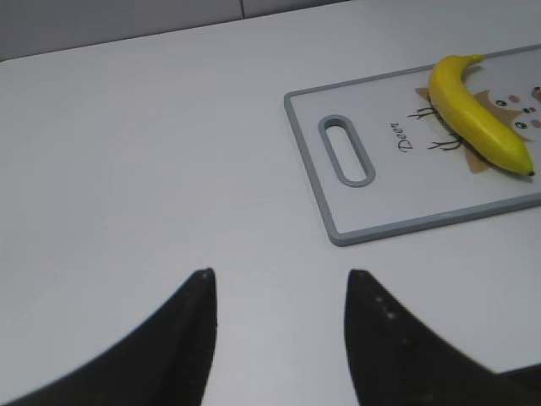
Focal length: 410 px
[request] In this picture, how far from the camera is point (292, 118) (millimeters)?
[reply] 494 millimeters
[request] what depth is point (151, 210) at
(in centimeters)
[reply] 43.0 centimeters
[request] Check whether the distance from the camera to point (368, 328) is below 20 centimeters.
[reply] yes
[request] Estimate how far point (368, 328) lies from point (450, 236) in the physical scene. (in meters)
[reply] 0.312 meters
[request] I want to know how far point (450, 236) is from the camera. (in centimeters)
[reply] 38.5 centimeters
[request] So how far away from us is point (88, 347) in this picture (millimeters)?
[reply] 345 millimeters
